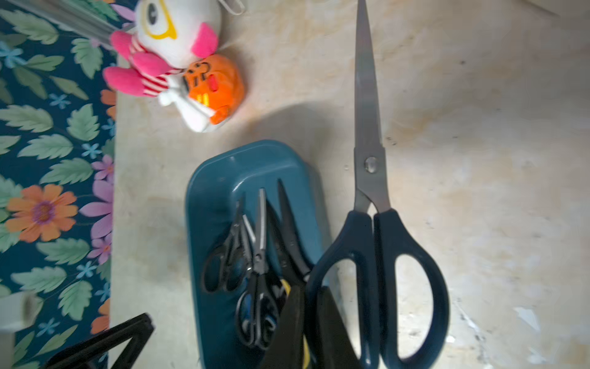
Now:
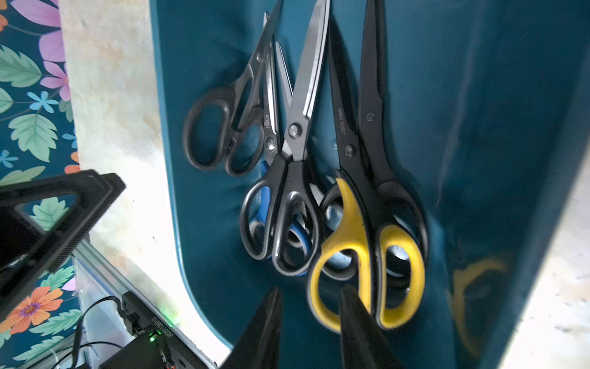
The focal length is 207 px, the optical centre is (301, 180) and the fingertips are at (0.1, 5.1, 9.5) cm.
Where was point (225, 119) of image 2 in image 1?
[221, 262]
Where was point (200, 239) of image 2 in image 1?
[212, 341]
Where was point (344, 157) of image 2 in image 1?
[282, 268]
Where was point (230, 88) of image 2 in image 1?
[223, 245]
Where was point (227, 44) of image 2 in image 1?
[218, 222]
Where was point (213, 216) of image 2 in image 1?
[220, 323]
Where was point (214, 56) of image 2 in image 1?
[212, 229]
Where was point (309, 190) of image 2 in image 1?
[271, 290]
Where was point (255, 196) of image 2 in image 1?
[243, 302]
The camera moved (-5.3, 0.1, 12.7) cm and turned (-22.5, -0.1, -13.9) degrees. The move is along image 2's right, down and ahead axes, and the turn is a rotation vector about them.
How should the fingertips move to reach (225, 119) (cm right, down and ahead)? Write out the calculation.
Same point in image 1: (221, 262)
Lens distortion: small, but non-square pixels can throw off triangulation
Depth ~ 12.9 cm
Right of the camera ~ -4.8 cm
Down from the camera ~ -3.6 cm
From the fingertips = (right, down, depth) - fingertips = (-4.8, -3.6, 12.9) - (0.1, 5.1, 9.5) = (-4.9, -8.7, 3.4) cm
Is that point where the fingertips would close? no
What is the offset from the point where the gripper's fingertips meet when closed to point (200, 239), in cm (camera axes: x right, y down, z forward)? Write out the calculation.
Same point in image 1: (212, 341)
Lens distortion: small, but non-square pixels can throw off triangulation
Depth ~ 13.7 cm
Right of the camera ~ -6.7 cm
Down from the camera ~ 3.6 cm
From the fingertips = (right, down, depth) - fingertips = (-6.7, 3.6, 13.7) - (0.1, 5.1, 9.5) = (-6.8, -1.5, 4.2) cm
Is that point where the fingertips would close? no
